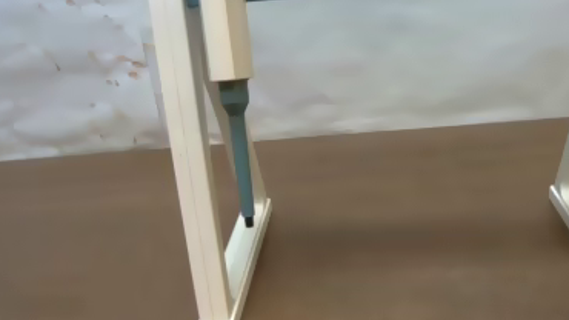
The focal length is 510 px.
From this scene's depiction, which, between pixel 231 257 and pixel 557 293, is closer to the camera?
pixel 557 293

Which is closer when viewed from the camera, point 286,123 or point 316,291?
point 316,291

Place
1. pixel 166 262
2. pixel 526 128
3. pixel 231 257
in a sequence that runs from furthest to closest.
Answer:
pixel 526 128, pixel 166 262, pixel 231 257

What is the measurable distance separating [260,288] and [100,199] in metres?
0.249

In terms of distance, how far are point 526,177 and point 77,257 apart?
1.378 ft

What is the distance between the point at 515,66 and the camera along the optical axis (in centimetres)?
56.7

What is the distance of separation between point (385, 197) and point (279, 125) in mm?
201

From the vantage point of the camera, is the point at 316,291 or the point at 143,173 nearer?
the point at 316,291

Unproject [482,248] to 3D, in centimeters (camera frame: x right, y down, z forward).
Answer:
(15.6, 7.0, 38.1)

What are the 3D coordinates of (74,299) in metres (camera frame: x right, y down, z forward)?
(-0.162, 0.109, 0.400)

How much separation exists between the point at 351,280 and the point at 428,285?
0.187 ft

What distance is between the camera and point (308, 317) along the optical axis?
0.342 metres

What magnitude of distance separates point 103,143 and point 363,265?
1.346 ft

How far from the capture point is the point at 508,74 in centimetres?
57.2

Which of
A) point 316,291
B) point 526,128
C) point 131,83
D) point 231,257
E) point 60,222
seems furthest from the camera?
point 131,83

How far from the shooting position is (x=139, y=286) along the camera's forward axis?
0.402 metres

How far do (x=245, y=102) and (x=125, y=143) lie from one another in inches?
16.26

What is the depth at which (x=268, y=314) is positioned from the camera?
0.352 meters

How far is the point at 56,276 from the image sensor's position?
0.432 metres

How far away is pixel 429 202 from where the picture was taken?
45.2cm

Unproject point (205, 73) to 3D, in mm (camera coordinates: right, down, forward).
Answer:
(-47, -52, 317)

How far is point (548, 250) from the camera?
367 millimetres

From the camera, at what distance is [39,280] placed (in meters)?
0.431
